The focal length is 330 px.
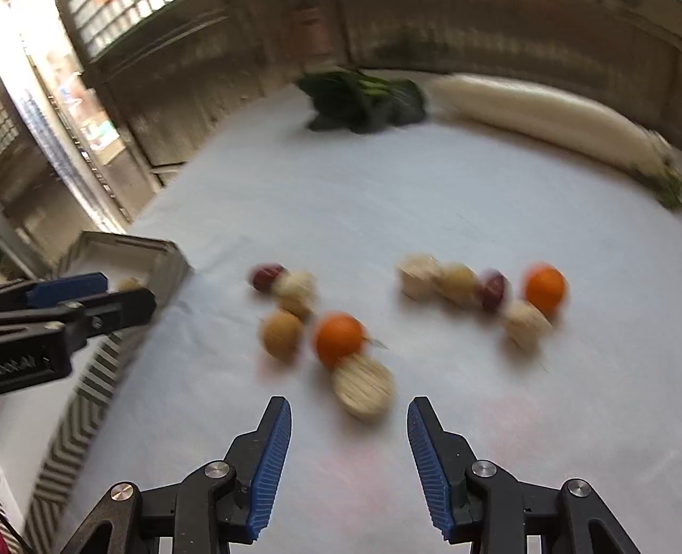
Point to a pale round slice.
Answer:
(361, 385)

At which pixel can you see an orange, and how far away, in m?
(544, 286), 0.179 m

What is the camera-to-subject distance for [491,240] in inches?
9.34

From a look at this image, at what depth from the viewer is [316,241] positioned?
272 millimetres

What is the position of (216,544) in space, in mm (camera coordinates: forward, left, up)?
(45, 25, -51)

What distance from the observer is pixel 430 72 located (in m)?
0.492

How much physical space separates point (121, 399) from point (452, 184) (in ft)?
1.125

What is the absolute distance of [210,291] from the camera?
260 millimetres

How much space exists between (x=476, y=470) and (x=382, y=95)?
0.429 metres

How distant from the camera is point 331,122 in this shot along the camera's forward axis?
41.1 cm

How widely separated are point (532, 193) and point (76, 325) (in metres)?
0.339

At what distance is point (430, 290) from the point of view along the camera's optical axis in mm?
210

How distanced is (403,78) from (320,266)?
16.28 inches

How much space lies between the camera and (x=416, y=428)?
0.321 ft

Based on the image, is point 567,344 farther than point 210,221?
No

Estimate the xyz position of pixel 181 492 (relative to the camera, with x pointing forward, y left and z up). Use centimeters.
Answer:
(5.8, 3.8, -4.9)

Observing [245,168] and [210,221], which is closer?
[210,221]

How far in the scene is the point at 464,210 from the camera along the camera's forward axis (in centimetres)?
26.3

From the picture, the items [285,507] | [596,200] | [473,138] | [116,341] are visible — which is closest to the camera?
[285,507]
